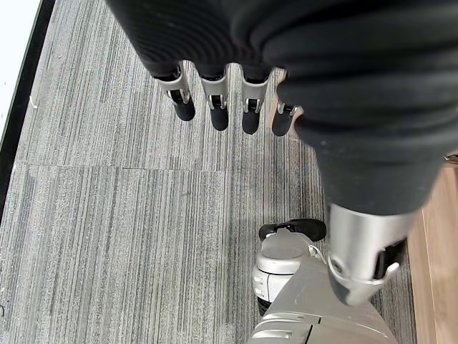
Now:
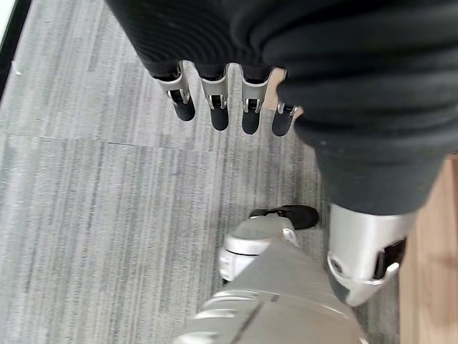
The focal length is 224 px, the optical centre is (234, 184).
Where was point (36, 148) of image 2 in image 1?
[55, 176]
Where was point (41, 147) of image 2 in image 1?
[59, 175]
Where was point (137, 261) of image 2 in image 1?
[154, 281]
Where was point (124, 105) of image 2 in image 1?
[135, 132]
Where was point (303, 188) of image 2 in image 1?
[309, 202]
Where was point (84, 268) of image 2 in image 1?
[104, 289]
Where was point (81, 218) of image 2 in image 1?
[100, 241]
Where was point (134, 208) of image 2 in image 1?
[149, 229]
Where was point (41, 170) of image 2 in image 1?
[60, 197]
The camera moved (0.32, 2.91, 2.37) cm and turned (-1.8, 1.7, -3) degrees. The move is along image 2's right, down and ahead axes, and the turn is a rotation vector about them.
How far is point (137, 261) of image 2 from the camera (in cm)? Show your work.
Same point in image 1: (154, 281)
Lens distortion: small
With the camera's turn undone = (154, 281) rotated by (1.8, -1.7, 3) degrees = (143, 269)
Shift in y = 269 − 261 = 8 px, too small to triangulate
Depth by eye ≈ 57.8 cm
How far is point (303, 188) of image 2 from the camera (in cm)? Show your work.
Same point in image 1: (309, 202)
Lens distortion: small
With the camera's turn undone = (309, 202) rotated by (1.8, -1.7, 3) degrees = (301, 198)
Shift in y = 198 − 188 = 10 px
Pixels from centre = 198 − 184 = 14 px
Depth = (focal length × move down − pixels from centre × move ahead) / shift = (224 × 2.91 − 14 × 2.37) / 10 = (651.84 − 33.18) / 10 = 618.66 / 10 = 61.9 cm
